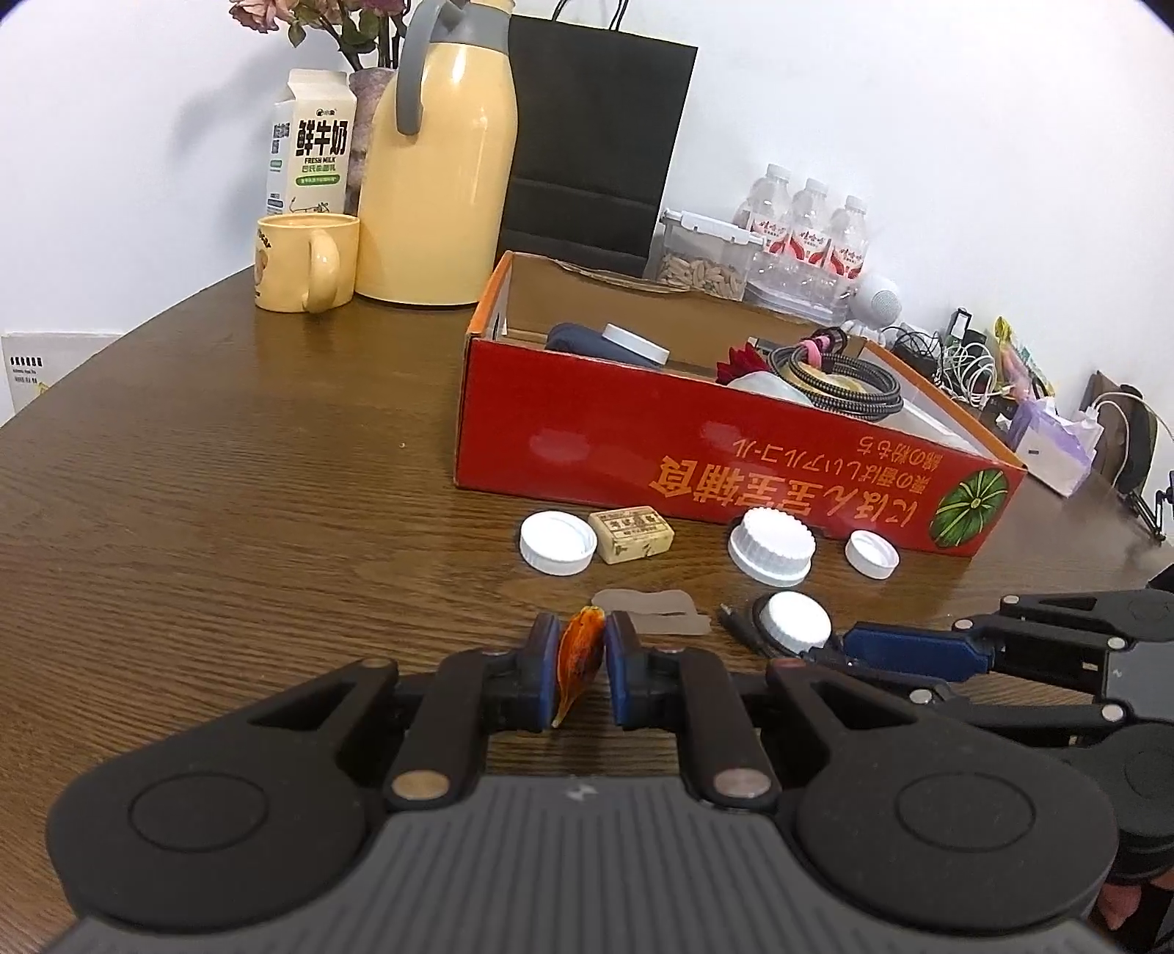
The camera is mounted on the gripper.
For a two-finger grasp, how wide is the white cap located at (x=556, y=541) in m? Digits only.
0.030
How far apart are the tan block located at (x=631, y=536) and the ribbed white lid located at (x=770, y=547) in real space, point to point in m? Digits only.
0.063
Length of the straight line joining the wooden table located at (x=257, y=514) and the white cap located at (x=556, y=541) in m? Digits only.
0.126
Determine the distance from the yellow jug located at (x=440, y=169) to the small cap located at (x=871, y=555). (in m) Digits only.
0.433
